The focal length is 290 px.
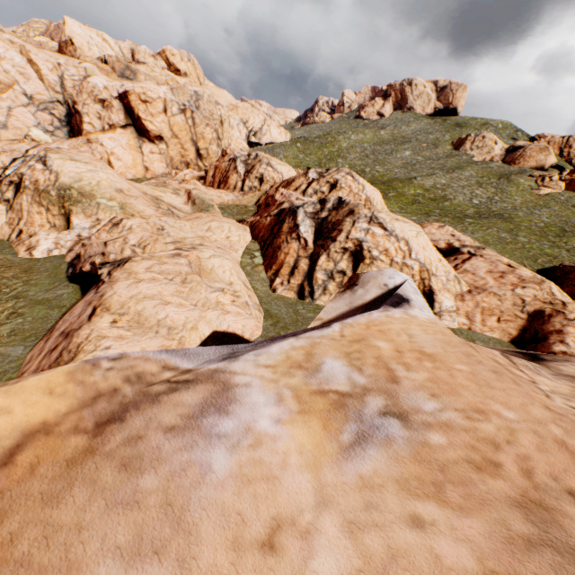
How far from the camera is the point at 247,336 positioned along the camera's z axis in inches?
552

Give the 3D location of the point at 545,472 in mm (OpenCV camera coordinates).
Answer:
(2406, 1720, 2678)

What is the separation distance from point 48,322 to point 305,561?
54.5 ft

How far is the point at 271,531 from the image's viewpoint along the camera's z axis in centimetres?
213

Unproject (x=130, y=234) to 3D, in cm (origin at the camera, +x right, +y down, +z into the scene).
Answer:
(-888, -298, 1628)

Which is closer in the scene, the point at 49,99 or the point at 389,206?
the point at 389,206

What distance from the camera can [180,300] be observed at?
43.7 feet

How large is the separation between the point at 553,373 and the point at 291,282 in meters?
14.9

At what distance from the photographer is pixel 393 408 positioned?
10.5 ft

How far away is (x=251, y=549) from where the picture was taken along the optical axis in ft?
6.73

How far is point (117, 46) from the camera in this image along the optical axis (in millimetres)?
66438

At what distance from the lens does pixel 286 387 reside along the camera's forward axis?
3414 millimetres

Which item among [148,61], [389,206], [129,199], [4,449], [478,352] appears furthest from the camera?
[148,61]

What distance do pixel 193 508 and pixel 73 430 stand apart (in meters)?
1.48

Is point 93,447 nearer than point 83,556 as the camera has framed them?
No

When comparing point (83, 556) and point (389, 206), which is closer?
point (83, 556)

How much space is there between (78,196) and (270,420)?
84.9 ft

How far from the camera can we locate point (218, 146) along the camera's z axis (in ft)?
206

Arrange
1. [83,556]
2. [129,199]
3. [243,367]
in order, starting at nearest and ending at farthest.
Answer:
[83,556]
[243,367]
[129,199]

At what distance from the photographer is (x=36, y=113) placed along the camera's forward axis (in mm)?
50875

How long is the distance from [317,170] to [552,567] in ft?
127

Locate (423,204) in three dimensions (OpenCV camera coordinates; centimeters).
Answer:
(2190, -1337, 4625)

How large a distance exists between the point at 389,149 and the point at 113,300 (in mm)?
82996
